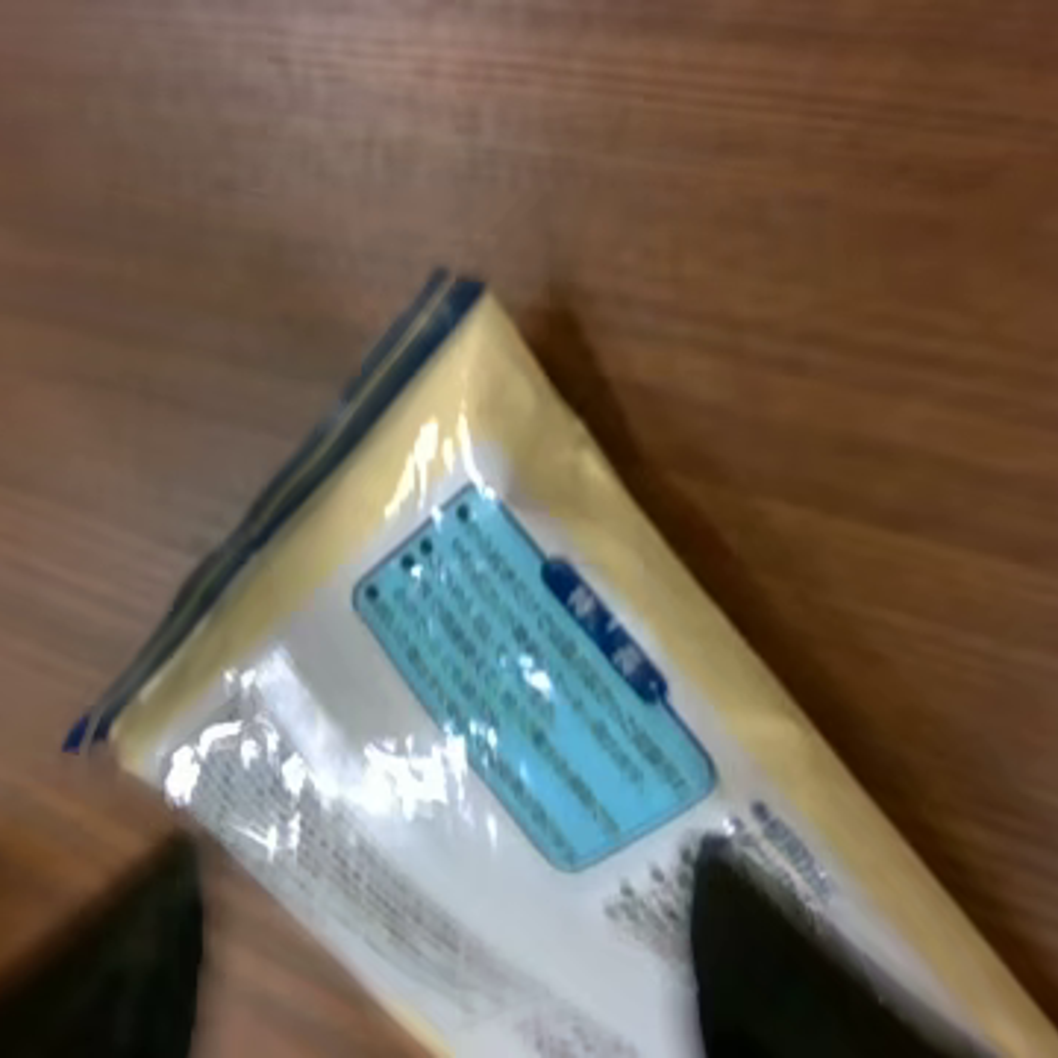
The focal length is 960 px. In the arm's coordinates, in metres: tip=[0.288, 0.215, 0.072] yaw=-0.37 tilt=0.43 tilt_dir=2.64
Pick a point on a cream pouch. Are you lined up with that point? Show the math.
Cream pouch: pixel (445, 700)
Where the gripper would land: (593, 652)
Error right in the image ≈ -0.023 m
Error up in the image ≈ -0.012 m
Image right, in the arm's axes = (cos(yaw), sin(yaw)) = (cos(-0.37), sin(-0.37)) = (0.932, -0.362)
Image up, in the arm's axes = (-sin(yaw), cos(yaw)) = (0.362, 0.932)
Move = error right × image right + error up × image up = -0.023 × (0.932, -0.362) + (-0.012) × (0.362, 0.932) = (-0.026, -0.003) m
Target = tip + move = (0.288, 0.215) + (-0.026, -0.003) = (0.262, 0.212) m
Distance to move = √((-0.026)² + (-0.003)²) = 0.026 m
Lined up (within 0.02 m)? 0.026 ≥ 0.02, so no
